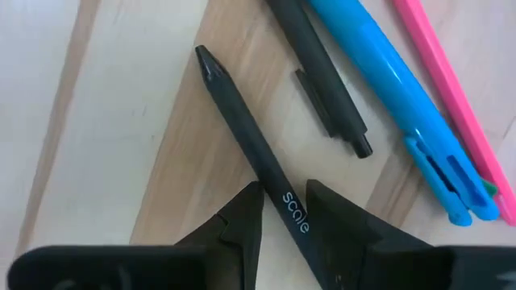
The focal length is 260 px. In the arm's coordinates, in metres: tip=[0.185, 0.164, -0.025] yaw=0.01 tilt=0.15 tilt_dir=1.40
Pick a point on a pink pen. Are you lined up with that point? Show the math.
Pink pen: pixel (451, 97)
Where the gripper would land: (283, 191)
Gap right in the image ~ 0.059 m
Gap up in the image ~ 0.039 m
Image right, in the arm's axes = (cos(yaw), sin(yaw)) = (cos(0.01), sin(0.01)) = (1.000, 0.010)
Image up, in the arm's axes = (-sin(yaw), cos(yaw)) = (-0.010, 1.000)
Move = gap right * image right + gap up * image up = 0.059 * (1.000, 0.010) + 0.039 * (-0.010, 1.000) = (0.059, 0.040) m
Goal = tip + move = (0.185, 0.164) + (0.059, 0.040) = (0.244, 0.204) m
Length of the move = sqrt(0.059**2 + 0.040**2) = 0.071 m
Lined up (within 0.02 m)? 0.071 >= 0.02, so no
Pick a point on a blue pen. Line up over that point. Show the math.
Blue pen: pixel (404, 105)
Where the gripper would land: (283, 191)
Gap right in the image ~ 0.039 m
Gap up in the image ~ 0.037 m
Image right, in the arm's axes = (cos(yaw), sin(yaw)) = (cos(0.01), sin(0.01)) = (1.000, 0.010)
Image up, in the arm's axes = (-sin(yaw), cos(yaw)) = (-0.010, 1.000)
Move = gap right * image right + gap up * image up = 0.039 * (1.000, 0.010) + 0.037 * (-0.010, 1.000) = (0.039, 0.037) m
Goal = tip + move = (0.185, 0.164) + (0.039, 0.037) = (0.224, 0.201) m
Length of the move = sqrt(0.039**2 + 0.037**2) = 0.054 m
Lined up already (within 0.02 m)? 0.054 >= 0.02, so no
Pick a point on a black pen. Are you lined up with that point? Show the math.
Black pen: pixel (241, 137)
Where the gripper would land: (283, 191)
Gap right in the image ~ -0.017 m
Gap up in the image ~ 0.025 m
Image right, in the arm's axes = (cos(yaw), sin(yaw)) = (cos(0.01), sin(0.01)) = (1.000, 0.010)
Image up, in the arm's axes = (-sin(yaw), cos(yaw)) = (-0.010, 1.000)
Move = gap right * image right + gap up * image up = -0.017 * (1.000, 0.010) + 0.025 * (-0.010, 1.000) = (-0.017, 0.025) m
Goal = tip + move = (0.185, 0.164) + (-0.017, 0.025) = (0.168, 0.189) m
Length of the move = sqrt((-0.017)**2 + 0.025**2) = 0.030 m
Lined up (within 0.02 m)? 0.030 >= 0.02, so no
